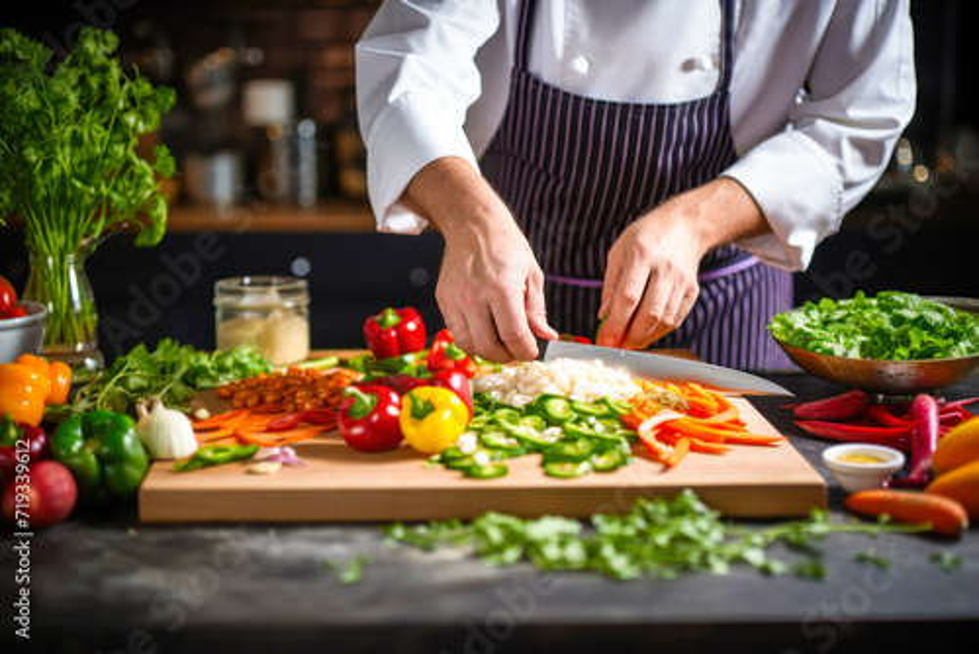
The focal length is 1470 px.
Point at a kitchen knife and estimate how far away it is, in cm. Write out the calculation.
Location: (662, 367)
Endpoints: (537, 345), (790, 392)
Apparent size = sqrt((790 - 537)^2 + (392 - 345)^2) = 257 px
Real size: about 20.6 cm
Depth = focal length * real size / apparent size = 1470 * 20.6 / 257 = 117.8 cm
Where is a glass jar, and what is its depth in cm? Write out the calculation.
Location: (265, 316)
Endpoints: (214, 294), (308, 335)
Apparent size = sqrt((308 - 214)^2 + (335 - 294)^2) = 103 px
Real size: about 9.5 cm
Depth = focal length * real size / apparent size = 1470 * 9.5 / 103 = 135.6 cm
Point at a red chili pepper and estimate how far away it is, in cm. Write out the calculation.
Location: (854, 431)
Endpoints: (795, 425), (907, 435)
Apparent size = sqrt((907 - 795)^2 + (435 - 425)^2) = 112 px
Real size: about 8.3 cm
Depth = focal length * real size / apparent size = 1470 * 8.3 / 112 = 108.9 cm
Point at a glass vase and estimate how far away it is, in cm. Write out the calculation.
Location: (67, 312)
Endpoints: (49, 255), (87, 380)
Apparent size = sqrt((87 - 49)^2 + (380 - 255)^2) = 131 px
Real size: about 11.0 cm
Depth = focal length * real size / apparent size = 1470 * 11.0 / 131 = 123.4 cm
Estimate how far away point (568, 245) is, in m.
1.38
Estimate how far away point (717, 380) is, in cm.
118.0
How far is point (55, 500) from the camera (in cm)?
95.8
